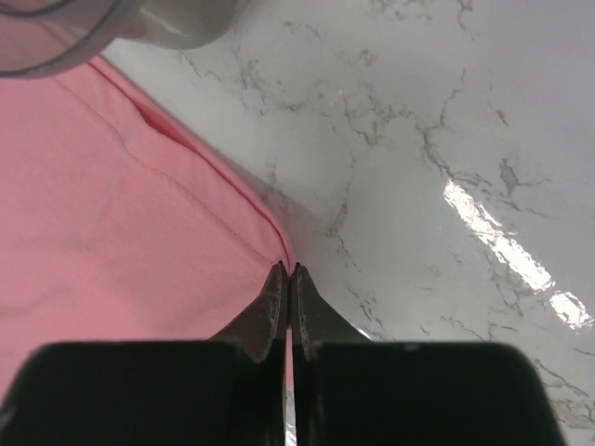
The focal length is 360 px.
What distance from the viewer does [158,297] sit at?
0.598 feet

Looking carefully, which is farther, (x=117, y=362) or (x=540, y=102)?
(x=540, y=102)

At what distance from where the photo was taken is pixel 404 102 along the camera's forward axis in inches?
5.46

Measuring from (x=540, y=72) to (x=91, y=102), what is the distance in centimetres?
19.0

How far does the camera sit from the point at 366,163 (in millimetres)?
146

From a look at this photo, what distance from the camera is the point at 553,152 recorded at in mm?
128

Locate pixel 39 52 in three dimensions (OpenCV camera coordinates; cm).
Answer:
(-5.3, -3.5, 7.4)

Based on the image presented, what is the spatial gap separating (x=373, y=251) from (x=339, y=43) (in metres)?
0.084

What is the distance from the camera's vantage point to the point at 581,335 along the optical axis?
0.135 metres

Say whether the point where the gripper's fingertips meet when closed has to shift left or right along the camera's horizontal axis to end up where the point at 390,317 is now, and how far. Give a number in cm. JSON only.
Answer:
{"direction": "right", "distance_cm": 4.2}

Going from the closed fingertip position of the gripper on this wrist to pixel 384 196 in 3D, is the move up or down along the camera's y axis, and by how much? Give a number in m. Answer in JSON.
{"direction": "up", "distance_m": 0.032}

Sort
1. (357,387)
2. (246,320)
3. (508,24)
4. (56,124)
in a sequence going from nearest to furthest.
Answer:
(357,387) → (246,320) → (508,24) → (56,124)

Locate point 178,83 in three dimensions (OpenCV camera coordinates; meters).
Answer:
(-0.053, -0.063, 0.162)

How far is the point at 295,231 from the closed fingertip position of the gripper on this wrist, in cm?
2.0

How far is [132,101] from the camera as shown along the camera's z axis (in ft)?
0.554

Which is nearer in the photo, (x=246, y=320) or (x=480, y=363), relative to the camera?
(x=480, y=363)

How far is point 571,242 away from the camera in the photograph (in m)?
0.131

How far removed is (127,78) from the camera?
169 millimetres

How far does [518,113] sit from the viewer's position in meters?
0.129

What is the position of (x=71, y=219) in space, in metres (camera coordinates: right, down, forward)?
(-0.118, -0.002, 0.189)

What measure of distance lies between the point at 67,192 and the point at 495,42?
204mm

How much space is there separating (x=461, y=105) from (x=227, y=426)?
0.136 m

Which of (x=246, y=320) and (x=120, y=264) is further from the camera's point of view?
(x=120, y=264)

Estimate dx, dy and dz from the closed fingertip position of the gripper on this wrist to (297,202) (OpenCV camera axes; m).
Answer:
(0.003, -0.030, 0.007)

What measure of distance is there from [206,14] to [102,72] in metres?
0.059

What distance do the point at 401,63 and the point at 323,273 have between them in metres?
0.090

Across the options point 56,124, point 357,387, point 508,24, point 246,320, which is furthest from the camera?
point 56,124
